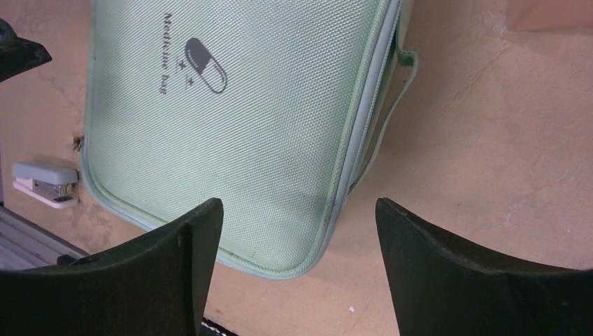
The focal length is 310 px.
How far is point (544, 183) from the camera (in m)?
0.213
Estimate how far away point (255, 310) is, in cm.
33.4
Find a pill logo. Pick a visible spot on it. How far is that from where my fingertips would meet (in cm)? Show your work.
Where the fingertips would meet: at (298, 204), depth ≈ 15.0 cm
Pill logo: at (208, 69), depth ≈ 18.7 cm
Forward = object depth - fingertip depth = 18.7 - 15.0 = 3.7 cm
Right of the fingertips ≈ -5.6 cm
Down from the fingertips ≈ -7.9 cm
Distance = √(forward² + right² + down²) = √(3.7² + (-5.6)² + (-7.9)²) = 10.4 cm
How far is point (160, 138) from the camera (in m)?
0.214
